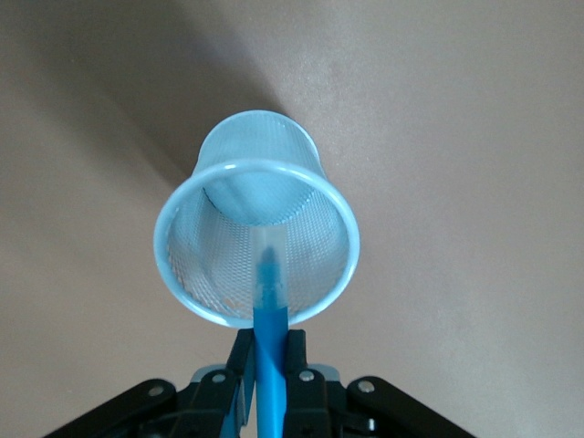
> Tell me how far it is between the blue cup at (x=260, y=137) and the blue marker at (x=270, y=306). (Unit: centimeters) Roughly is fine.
I get 7 cm.
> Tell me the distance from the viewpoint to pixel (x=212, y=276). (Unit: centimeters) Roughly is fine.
Maybe 18 cm.
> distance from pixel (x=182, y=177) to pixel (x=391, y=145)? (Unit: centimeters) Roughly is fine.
My estimate is 14 cm.
